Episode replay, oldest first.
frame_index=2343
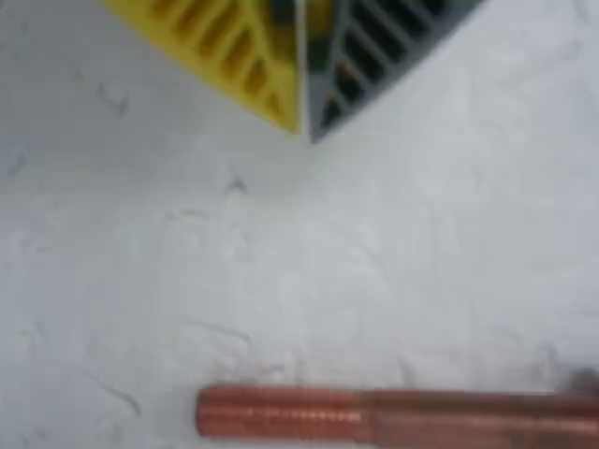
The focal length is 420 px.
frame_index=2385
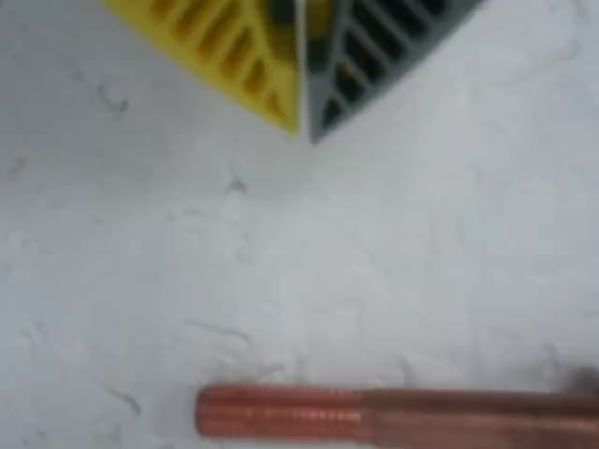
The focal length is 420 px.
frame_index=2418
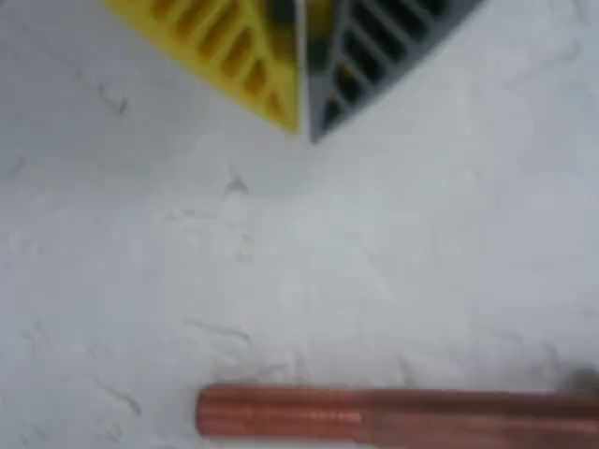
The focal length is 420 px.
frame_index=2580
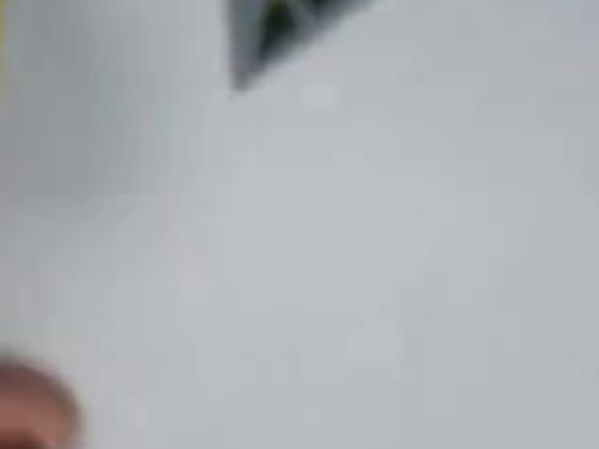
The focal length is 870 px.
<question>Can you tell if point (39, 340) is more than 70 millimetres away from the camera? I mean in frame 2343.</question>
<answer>yes</answer>
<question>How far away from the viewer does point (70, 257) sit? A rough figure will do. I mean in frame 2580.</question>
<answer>Roughly 141 millimetres from the viewpoint.</answer>
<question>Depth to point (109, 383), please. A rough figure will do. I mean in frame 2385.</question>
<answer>Roughly 151 millimetres from the viewpoint.</answer>
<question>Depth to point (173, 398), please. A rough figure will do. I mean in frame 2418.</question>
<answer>The depth is 148 millimetres.</answer>
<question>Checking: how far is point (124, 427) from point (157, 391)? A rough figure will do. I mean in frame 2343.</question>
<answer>Around 16 millimetres.</answer>
